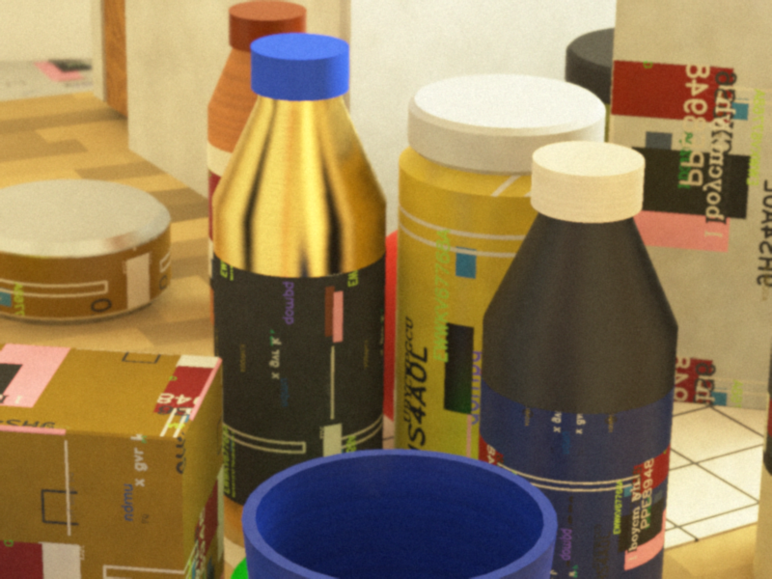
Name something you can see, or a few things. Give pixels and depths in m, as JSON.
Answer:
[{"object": "can", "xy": [81, 252], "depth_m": 0.918}]

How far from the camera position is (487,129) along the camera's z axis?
69.7 centimetres

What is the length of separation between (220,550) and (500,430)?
0.122m

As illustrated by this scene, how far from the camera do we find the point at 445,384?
72.8 cm

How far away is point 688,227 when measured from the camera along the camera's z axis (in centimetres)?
84.2

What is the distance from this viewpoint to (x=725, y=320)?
0.852m

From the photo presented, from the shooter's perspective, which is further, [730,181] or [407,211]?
[730,181]

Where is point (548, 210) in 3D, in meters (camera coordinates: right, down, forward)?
(0.043, -0.021, 0.630)

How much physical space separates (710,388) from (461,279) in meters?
0.182

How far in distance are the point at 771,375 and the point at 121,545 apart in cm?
20.4

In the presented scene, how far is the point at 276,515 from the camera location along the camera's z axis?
21.45 inches

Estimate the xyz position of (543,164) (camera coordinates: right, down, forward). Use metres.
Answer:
(0.042, -0.033, 0.630)

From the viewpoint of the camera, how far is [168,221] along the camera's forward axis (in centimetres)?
95.4

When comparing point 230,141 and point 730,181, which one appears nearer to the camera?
point 730,181

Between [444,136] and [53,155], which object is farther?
[53,155]

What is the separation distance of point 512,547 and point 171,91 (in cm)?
57.6

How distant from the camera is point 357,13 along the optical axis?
0.940m

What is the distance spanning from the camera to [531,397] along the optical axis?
2.086 feet
